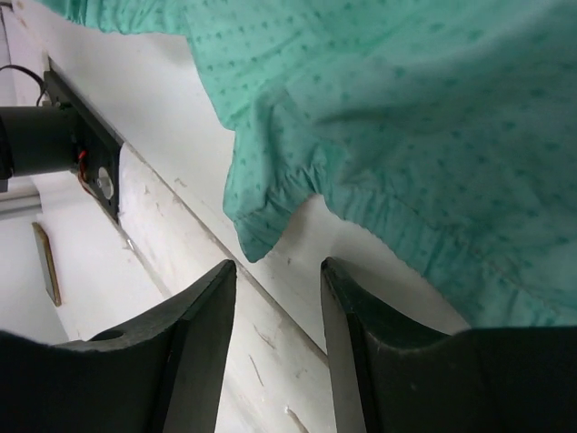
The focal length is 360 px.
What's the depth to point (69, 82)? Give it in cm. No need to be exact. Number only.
36

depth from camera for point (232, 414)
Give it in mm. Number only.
250

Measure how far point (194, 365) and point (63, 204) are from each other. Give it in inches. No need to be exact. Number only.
21

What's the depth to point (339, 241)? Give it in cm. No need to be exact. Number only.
14

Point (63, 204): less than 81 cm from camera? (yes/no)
yes

